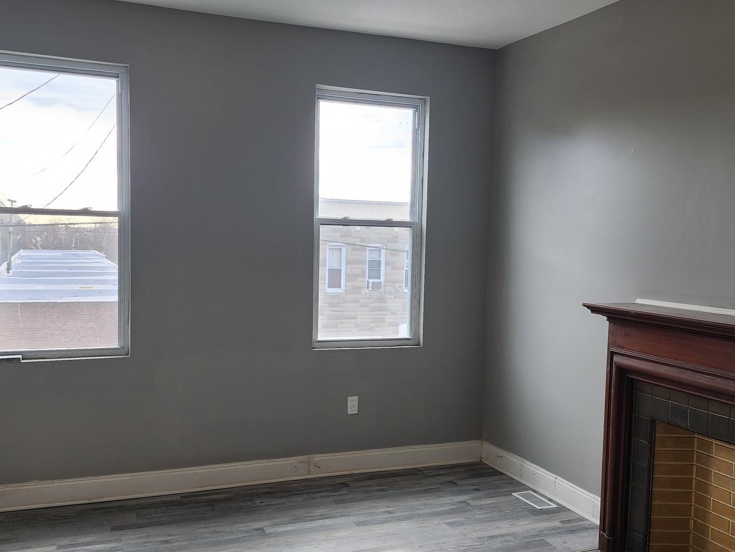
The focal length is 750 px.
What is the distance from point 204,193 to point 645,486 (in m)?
2.76

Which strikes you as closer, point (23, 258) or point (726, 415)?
point (726, 415)

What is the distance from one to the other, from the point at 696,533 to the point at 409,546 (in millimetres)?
1309

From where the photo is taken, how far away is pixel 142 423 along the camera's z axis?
13.8 feet

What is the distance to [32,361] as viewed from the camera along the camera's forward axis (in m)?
4.01

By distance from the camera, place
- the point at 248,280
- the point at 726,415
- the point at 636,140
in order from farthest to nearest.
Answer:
the point at 248,280
the point at 636,140
the point at 726,415

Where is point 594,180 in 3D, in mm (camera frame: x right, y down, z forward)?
(1208, -506, 3978)

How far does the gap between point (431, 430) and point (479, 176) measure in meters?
1.69

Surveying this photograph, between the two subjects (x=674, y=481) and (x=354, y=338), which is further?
(x=354, y=338)

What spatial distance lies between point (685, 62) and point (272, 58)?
7.37ft

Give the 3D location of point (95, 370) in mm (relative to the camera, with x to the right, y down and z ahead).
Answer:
(-1469, 513, 4110)

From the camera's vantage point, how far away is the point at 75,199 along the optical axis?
13.4 ft

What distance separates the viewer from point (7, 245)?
398 centimetres

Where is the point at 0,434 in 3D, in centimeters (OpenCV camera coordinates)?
(-191, 83, 397)

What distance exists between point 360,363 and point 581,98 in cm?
203

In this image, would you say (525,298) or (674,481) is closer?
(674,481)

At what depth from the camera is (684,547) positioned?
3.30 meters

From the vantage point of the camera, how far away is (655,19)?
3562 millimetres

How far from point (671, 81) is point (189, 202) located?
8.45 feet

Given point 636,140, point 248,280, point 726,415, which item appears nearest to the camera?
point 726,415

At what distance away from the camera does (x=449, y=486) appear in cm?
442

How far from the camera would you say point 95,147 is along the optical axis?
4.11 m

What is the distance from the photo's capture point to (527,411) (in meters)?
4.52
